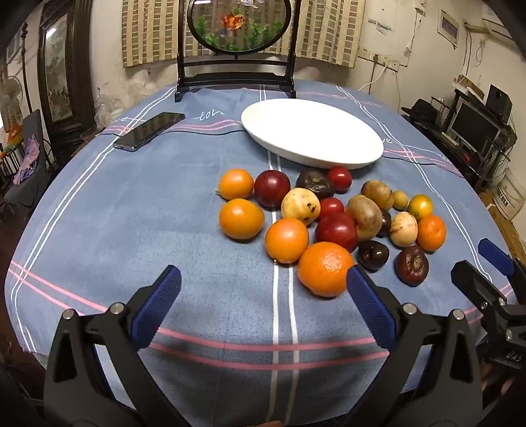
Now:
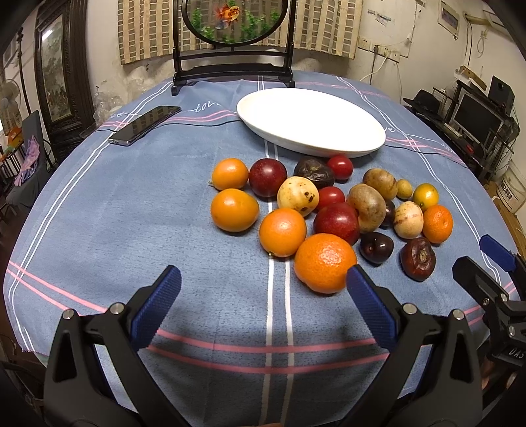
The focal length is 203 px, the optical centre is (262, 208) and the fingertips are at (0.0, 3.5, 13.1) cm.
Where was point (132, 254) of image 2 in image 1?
[142, 259]
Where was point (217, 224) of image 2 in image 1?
[224, 231]
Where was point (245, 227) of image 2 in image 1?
[251, 235]
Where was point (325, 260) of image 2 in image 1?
[327, 266]
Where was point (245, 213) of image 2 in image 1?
[251, 222]
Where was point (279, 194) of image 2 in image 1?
[284, 205]
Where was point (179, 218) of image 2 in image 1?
[188, 225]
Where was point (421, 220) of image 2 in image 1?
[415, 229]
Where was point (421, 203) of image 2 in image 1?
[416, 213]
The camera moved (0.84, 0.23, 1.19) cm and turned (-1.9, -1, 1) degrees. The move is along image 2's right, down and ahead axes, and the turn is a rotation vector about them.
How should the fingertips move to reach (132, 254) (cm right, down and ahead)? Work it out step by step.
In image 1: (142, 259)
Lens distortion: too large to triangulate
Depth ≈ 15.3 cm
Right of the camera ≈ -11.8 cm
Down from the camera ≈ 4.2 cm
From the fingertips = (right, down, depth) − fingertips = (-11.8, 4.2, 15.3) − (0.0, 3.5, 13.1) = (-11.8, 0.7, 2.2) cm
Between the fingers? no
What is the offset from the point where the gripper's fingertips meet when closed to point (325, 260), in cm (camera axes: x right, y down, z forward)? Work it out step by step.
In image 1: (327, 266)
Lens distortion: small
With the camera's turn undone = (327, 266) rotated by (1.9, 1, -1) degrees = (331, 258)
Parallax in x = 331 − 325 = 6 px, too small to triangulate
Depth ≈ 12.2 cm
Right of the camera ≈ 4.0 cm
Down from the camera ≈ 3.4 cm
From the fingertips = (right, down, depth) − fingertips = (4.0, 3.4, 12.2) − (0.0, 3.5, 13.1) = (4.0, -0.1, -0.9) cm
Between the fingers? maybe
